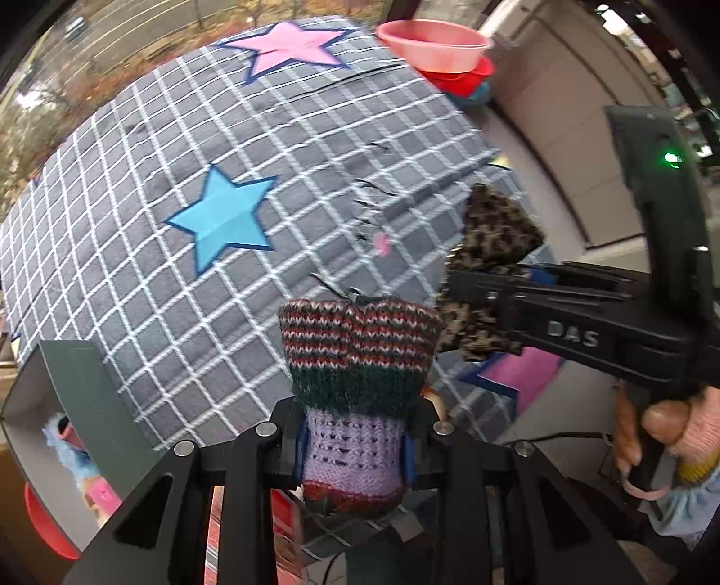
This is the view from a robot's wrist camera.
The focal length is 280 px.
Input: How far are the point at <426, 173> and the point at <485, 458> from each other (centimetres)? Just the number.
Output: 31.4
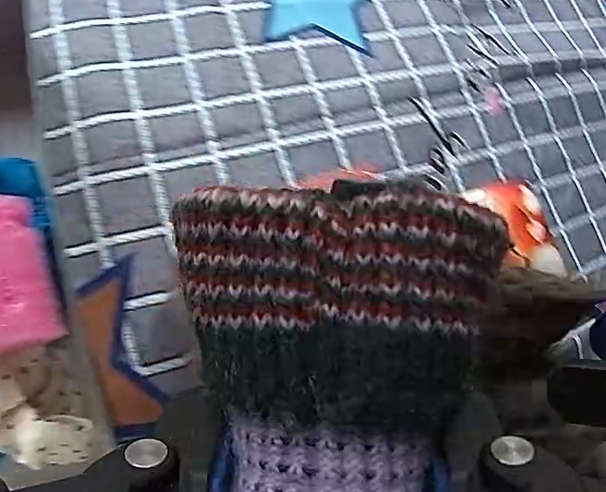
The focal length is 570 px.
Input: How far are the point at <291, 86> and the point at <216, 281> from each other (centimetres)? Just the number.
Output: 33.1
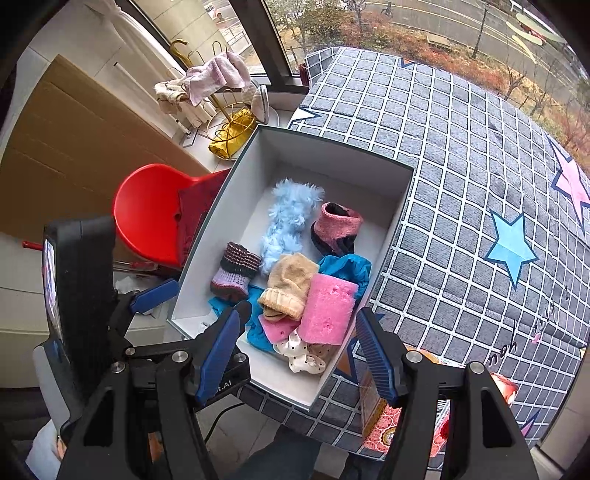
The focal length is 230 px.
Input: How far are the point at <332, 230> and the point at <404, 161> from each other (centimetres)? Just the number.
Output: 17.6
